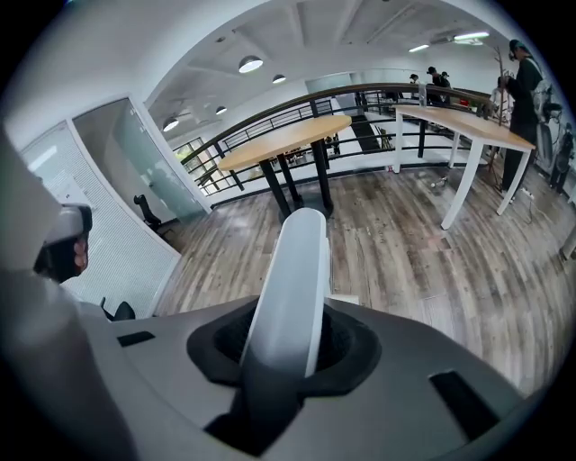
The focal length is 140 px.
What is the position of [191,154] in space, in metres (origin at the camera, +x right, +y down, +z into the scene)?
(-1.443, -1.122, 1.663)

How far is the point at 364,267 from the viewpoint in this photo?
30.91 inches

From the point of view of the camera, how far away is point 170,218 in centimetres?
262.3

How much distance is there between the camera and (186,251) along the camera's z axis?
1653 mm

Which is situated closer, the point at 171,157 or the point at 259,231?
the point at 259,231

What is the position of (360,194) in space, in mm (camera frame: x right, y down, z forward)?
(740, -334, 1241)

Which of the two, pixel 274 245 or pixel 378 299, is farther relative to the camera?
pixel 274 245

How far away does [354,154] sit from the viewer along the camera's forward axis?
1.485m

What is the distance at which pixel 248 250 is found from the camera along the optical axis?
1.250m

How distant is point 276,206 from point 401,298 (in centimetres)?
141.1

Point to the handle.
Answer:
(292, 269)

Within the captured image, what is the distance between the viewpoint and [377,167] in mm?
1378

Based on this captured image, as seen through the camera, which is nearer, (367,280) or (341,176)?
(367,280)

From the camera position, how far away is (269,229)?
4.425ft

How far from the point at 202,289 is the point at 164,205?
2.354 meters

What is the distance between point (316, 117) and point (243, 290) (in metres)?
1.822

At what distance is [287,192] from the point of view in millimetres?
1743

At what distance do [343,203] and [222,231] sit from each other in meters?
1.447
